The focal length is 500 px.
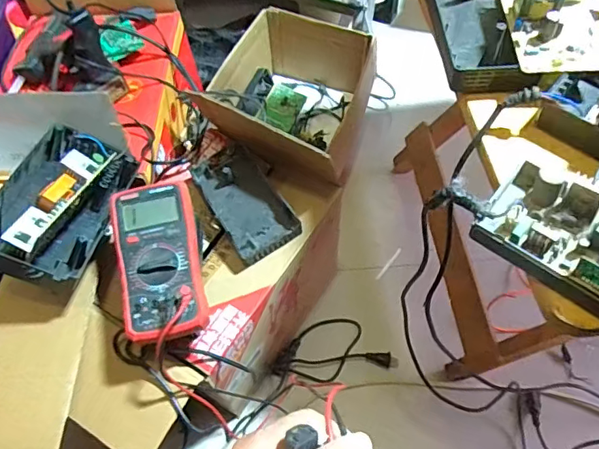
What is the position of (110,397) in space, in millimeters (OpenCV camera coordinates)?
(-220, 201, 583)

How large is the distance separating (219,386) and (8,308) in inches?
11.35

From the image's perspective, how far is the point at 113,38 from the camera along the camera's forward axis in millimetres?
843

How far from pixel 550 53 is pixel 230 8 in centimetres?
113.3

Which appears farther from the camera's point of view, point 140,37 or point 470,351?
point 140,37

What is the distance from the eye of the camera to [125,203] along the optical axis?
588 mm

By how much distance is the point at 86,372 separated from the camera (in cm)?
58.3

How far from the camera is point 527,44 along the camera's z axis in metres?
0.399

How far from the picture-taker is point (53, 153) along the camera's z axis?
2.188ft

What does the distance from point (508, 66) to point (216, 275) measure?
433 millimetres

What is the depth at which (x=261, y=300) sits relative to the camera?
0.631 meters

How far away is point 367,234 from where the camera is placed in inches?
40.41

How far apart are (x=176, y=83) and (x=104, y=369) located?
518 millimetres

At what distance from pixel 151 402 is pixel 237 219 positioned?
0.828 feet

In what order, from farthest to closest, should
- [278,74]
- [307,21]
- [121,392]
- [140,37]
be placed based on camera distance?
[278,74], [307,21], [140,37], [121,392]

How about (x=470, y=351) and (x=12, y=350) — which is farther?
(x=470, y=351)

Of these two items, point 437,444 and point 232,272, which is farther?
point 437,444

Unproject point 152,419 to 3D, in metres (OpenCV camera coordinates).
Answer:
(-0.166, 0.221, 0.565)

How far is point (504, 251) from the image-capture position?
33.6 centimetres

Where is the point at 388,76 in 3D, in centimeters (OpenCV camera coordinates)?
(20.4, -33.7, 113.1)

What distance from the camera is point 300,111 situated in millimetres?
1061

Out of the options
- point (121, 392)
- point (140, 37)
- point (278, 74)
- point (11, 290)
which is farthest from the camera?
point (278, 74)

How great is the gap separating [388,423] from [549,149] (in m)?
0.580
